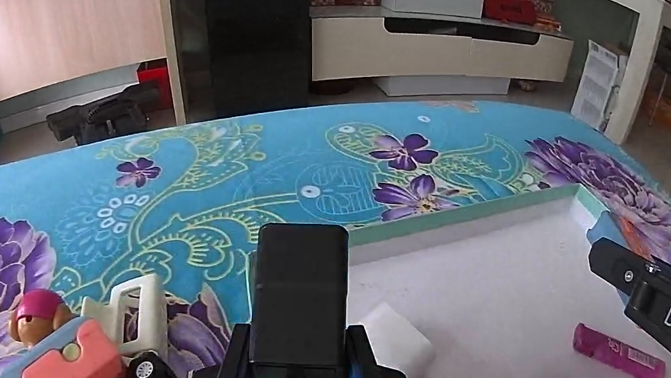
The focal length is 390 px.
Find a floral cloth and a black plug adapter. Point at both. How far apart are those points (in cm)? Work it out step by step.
Floral cloth: pixel (31, 229), depth ≈ 28.9 cm
Black plug adapter: pixel (302, 316), depth ≈ 10.7 cm
Offset in the image plane ≈ 23.3 cm
Depth offset = 28.9 − 10.7 = 18.2 cm
Total distance = √(offset in the image plane² + depth offset²) = √(23.3² + 18.2²) = 29.6 cm
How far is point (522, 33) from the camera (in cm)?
133.1
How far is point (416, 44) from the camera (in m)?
1.264
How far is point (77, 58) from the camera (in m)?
1.152
